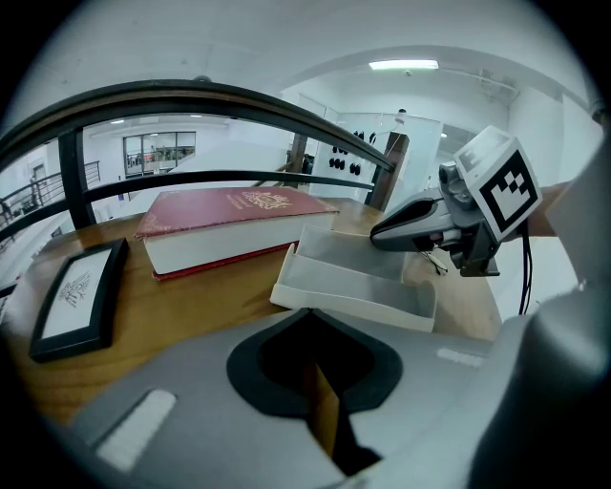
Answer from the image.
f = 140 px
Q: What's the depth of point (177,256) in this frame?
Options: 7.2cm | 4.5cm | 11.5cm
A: 11.5cm
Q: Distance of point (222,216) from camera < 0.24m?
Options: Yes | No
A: Yes
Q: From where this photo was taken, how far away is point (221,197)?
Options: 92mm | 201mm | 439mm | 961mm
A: 201mm
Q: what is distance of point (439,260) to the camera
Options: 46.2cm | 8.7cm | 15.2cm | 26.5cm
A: 26.5cm
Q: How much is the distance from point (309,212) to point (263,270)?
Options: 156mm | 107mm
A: 107mm
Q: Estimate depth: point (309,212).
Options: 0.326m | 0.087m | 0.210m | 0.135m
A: 0.210m
